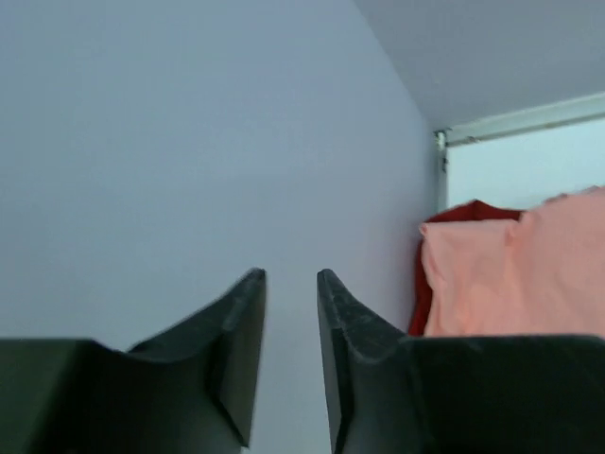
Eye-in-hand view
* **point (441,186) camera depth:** 21.5 in
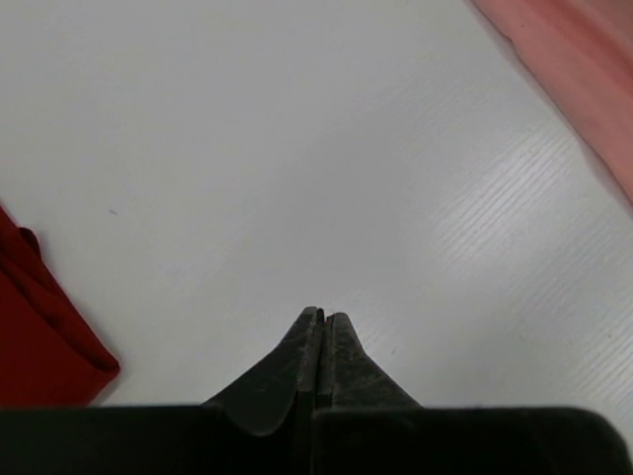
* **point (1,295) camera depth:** 13.7 in
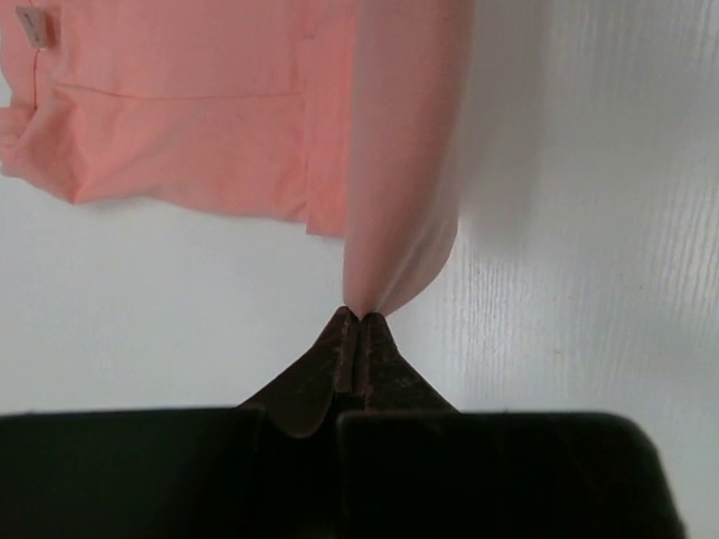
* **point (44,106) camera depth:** 13.6 in
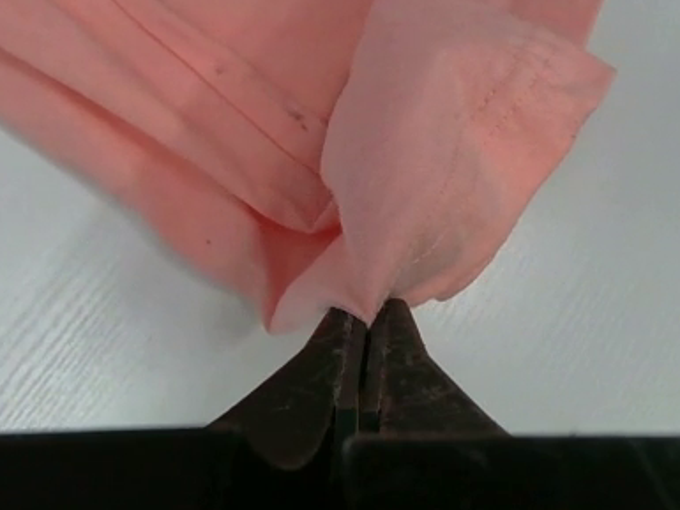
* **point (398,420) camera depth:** 3.2 in
